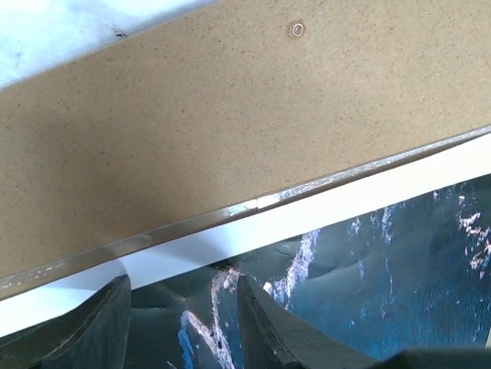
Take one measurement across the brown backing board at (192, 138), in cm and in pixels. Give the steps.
True span ≈ 5.8 cm
Edge pixels: (157, 28), (214, 207)
Span in pixels = sqrt((214 - 157)^2 + (207 - 28)^2) = 188 px
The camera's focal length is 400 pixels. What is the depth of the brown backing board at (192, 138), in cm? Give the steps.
Depth = focal length * true span / span in pixels = 400 * 5.8 / 188 = 12.3 cm
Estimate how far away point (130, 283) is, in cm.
14.6
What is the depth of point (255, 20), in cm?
10.8
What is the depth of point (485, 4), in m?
0.12
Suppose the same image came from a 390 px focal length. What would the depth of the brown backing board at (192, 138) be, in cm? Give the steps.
Depth = focal length * true span / span in pixels = 390 * 5.8 / 188 = 12.0 cm
